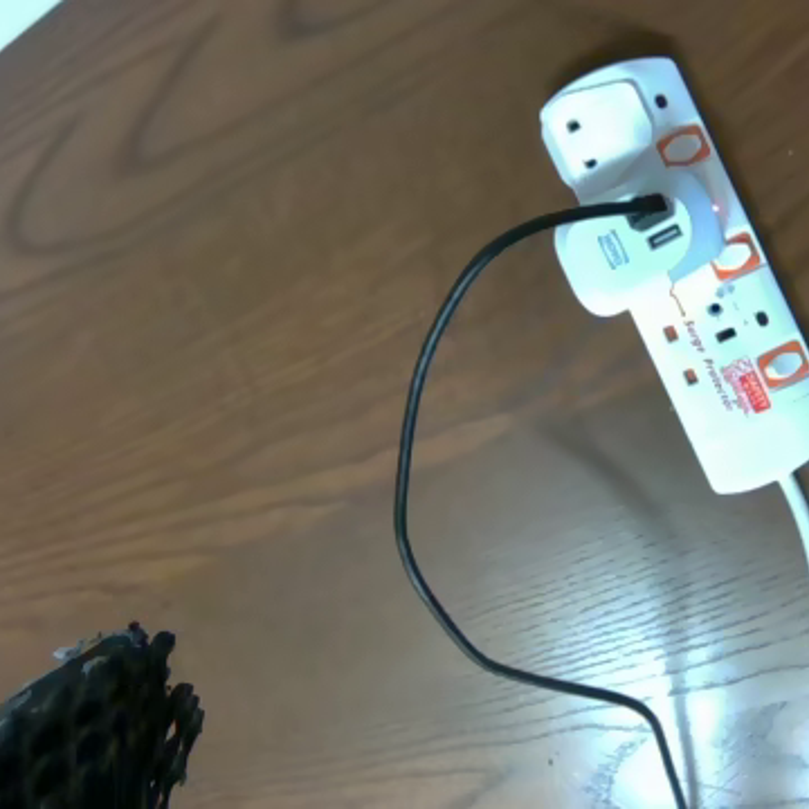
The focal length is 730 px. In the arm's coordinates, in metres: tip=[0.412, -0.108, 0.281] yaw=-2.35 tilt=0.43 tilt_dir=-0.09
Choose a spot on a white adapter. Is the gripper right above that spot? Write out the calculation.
White adapter: pixel (679, 270)
Where the gripper would land: (666, 417)
Offset right in the picture: about 0.008 m
Offset up in the picture: about 0.069 m
Picture right, in the arm's axes = (cos(yaw), sin(yaw)) = (cos(-2.35), sin(-2.35)) = (-0.703, -0.711)
Picture up, in the arm's axes = (-sin(yaw), cos(yaw)) = (0.711, -0.703)
Move = offset right * picture right + offset up * picture up = 0.008 * (-0.703, -0.711) + 0.069 * (0.711, -0.703) = (0.043, -0.054) m
Goal = tip + move = (0.412, -0.108) + (0.043, -0.054) = (0.455, -0.162) m
Distance to move = sqrt(0.043^2 + (-0.054)^2) = 0.069 m
Lined up (within 0.02 m)? 0.069 >= 0.02, so no
